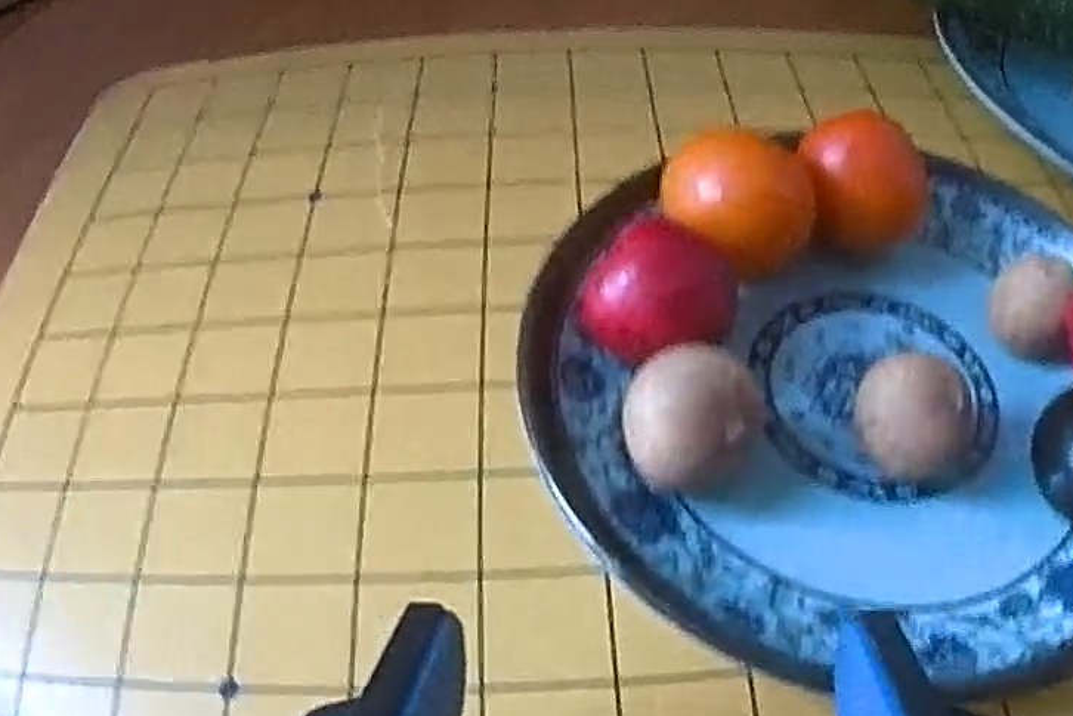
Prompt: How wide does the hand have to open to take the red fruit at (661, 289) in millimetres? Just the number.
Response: 29

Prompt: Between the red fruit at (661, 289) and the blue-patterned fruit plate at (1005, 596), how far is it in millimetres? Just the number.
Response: 89

